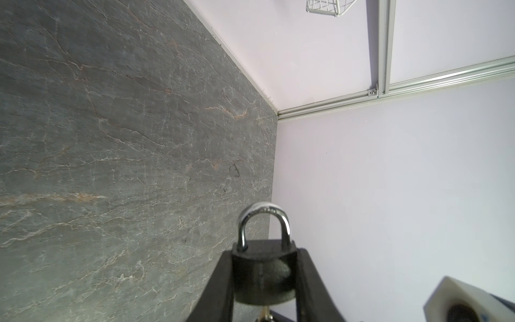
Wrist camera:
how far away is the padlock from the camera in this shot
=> 3.1 inches
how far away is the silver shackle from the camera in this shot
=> 3.3 inches
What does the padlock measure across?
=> 1.2 inches
